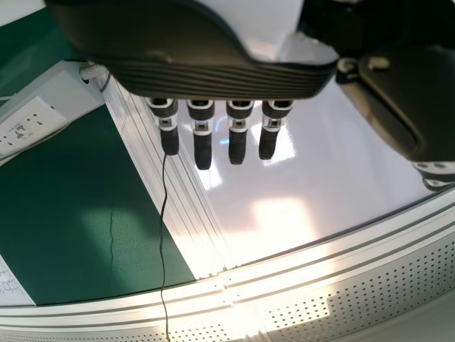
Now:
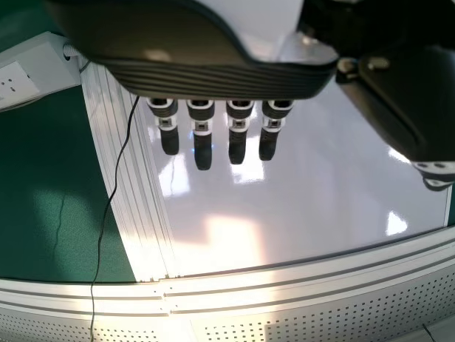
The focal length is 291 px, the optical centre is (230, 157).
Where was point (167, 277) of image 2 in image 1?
[225, 269]
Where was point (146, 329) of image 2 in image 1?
[213, 323]
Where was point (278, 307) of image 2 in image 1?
[336, 278]
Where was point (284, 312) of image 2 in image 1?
[344, 281]
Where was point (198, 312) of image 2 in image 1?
[260, 297]
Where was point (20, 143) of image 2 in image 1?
[58, 172]
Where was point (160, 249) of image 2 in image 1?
[213, 243]
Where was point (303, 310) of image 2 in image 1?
[363, 276]
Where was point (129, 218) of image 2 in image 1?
[178, 219]
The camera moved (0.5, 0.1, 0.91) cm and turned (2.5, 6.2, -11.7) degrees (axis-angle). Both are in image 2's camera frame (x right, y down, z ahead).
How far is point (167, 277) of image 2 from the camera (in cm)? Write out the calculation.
Same point in image 1: (225, 269)
Lens distortion: too large to triangulate
Depth by eye: about 49.2 cm
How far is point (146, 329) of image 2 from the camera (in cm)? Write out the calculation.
Same point in image 1: (213, 323)
Lens distortion: too large to triangulate
Depth by eye: about 52.8 cm
